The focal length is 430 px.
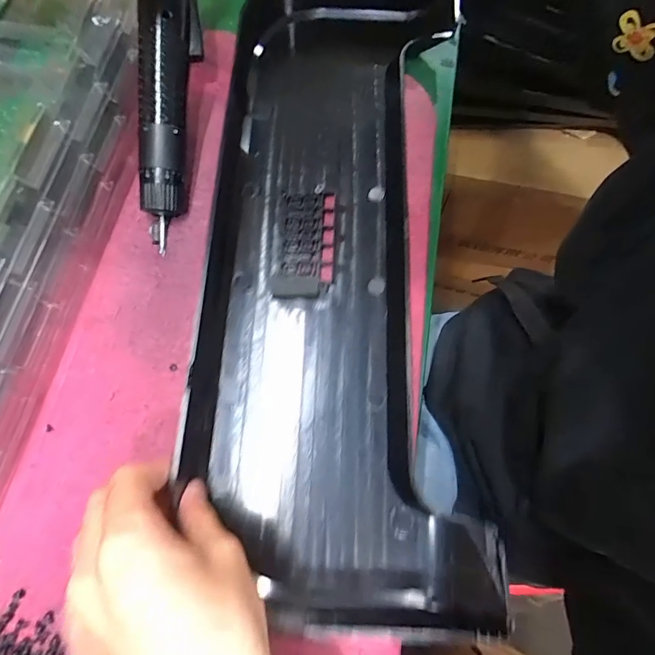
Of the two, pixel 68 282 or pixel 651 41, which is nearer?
pixel 651 41

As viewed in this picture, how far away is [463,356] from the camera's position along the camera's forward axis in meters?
0.448

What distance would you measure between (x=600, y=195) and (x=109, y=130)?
15.23 inches

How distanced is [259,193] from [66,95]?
15.2 centimetres

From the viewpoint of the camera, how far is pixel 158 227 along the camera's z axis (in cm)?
33.4

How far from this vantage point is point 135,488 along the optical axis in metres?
0.212

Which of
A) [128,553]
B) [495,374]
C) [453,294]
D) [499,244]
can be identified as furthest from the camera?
[453,294]

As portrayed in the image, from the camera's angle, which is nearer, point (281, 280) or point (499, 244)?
point (281, 280)

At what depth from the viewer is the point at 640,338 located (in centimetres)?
32.4

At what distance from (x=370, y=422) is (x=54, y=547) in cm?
20.7

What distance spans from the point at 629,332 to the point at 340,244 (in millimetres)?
231

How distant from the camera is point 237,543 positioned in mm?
223

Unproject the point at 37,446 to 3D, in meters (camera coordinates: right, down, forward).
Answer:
(-0.190, 0.078, 0.294)

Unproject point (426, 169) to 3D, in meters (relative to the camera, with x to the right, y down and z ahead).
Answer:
(0.084, -0.133, 0.354)

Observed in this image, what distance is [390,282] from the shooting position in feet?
1.060

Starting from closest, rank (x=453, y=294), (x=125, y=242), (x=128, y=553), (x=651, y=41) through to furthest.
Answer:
1. (x=128, y=553)
2. (x=651, y=41)
3. (x=125, y=242)
4. (x=453, y=294)

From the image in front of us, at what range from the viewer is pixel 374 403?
300 millimetres

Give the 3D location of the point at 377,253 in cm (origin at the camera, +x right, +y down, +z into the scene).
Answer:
(3.8, -5.7, 32.4)

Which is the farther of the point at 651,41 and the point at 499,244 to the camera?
the point at 499,244

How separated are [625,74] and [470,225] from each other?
51.4cm

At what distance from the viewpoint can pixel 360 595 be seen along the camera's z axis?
0.264 meters

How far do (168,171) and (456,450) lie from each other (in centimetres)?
36.8

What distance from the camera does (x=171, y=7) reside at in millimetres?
300
